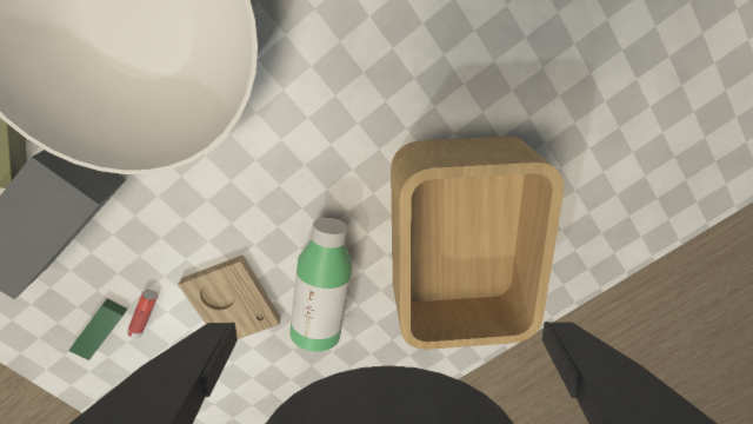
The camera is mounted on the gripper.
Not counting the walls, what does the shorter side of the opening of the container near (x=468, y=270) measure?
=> 4.3 inches
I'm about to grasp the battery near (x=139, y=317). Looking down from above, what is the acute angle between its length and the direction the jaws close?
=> 61°
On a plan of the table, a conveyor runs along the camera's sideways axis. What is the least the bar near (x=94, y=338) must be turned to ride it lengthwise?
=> 49°
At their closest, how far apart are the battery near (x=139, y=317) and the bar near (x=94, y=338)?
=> 0.3 inches
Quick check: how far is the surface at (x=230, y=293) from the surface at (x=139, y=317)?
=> 3.4 inches
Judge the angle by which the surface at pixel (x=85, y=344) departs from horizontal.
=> 0°
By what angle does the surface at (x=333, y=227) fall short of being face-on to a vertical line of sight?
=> 89°
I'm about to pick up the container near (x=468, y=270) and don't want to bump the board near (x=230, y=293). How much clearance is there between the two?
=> 4.6 inches
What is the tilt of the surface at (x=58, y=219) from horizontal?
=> 0°
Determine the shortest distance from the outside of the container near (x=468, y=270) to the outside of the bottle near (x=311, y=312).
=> 1.5 inches
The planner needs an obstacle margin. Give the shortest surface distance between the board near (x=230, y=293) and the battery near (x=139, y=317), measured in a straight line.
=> 1.1 inches
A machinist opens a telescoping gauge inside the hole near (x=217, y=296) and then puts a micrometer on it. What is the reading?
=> 1.3 inches
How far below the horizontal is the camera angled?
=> 64°
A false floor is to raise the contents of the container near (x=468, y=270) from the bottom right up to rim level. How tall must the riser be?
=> 2.3 inches
